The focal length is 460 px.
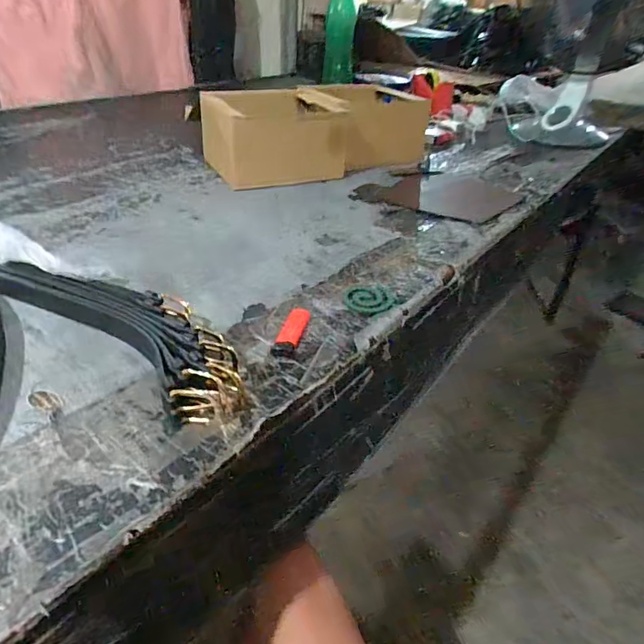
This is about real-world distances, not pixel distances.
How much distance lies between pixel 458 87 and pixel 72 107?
115.3 cm

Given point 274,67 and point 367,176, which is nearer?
point 367,176

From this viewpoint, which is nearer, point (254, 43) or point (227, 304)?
point (227, 304)

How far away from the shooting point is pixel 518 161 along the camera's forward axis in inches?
43.67

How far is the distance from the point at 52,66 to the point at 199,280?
3.665 ft

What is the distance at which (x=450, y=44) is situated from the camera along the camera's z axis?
200.9cm

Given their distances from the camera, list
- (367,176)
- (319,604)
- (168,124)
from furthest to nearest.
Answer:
(168,124), (367,176), (319,604)

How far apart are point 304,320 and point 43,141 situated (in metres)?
0.826

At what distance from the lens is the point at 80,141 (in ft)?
3.300

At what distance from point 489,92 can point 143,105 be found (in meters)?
1.064

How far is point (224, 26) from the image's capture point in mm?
1598

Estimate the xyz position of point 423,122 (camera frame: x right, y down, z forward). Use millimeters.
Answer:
(227, -444, 1034)

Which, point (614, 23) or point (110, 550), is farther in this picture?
point (614, 23)

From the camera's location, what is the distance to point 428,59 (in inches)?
82.83

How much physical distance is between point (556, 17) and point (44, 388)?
197.2cm

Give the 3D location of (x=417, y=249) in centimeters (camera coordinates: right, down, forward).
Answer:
(14.6, -11.2, 71.3)

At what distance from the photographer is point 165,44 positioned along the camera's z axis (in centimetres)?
146.6

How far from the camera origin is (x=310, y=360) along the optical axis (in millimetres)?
496

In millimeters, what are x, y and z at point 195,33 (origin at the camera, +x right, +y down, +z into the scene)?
(-437, -996, 1597)

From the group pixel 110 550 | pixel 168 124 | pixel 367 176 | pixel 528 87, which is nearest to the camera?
pixel 110 550

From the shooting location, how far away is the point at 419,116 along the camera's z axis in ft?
3.378

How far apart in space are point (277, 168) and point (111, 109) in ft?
2.066

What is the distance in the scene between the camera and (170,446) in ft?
1.309
